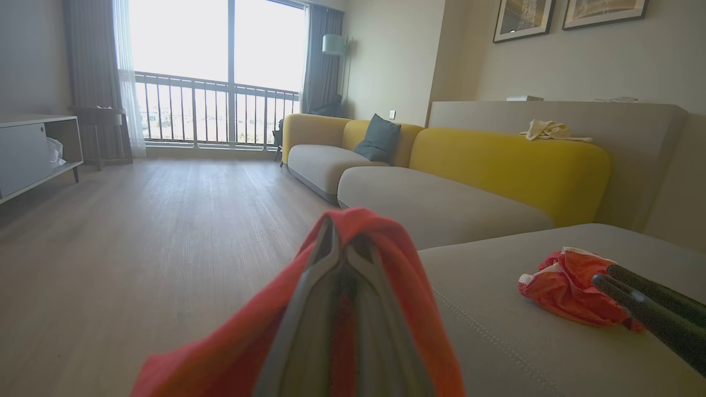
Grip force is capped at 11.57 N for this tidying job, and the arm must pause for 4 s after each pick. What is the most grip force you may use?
11.57 N
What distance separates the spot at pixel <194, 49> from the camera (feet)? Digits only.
9
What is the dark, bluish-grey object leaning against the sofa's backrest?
A cushion
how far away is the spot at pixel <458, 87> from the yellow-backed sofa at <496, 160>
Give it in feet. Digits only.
3
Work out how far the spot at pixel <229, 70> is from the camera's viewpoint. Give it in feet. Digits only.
10
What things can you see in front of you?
Sofa, cushion, red cloths, yellowish cloth, window, curtains, floor lamp, cabinet, framed pictures
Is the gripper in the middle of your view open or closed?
Closed, pinching fabric
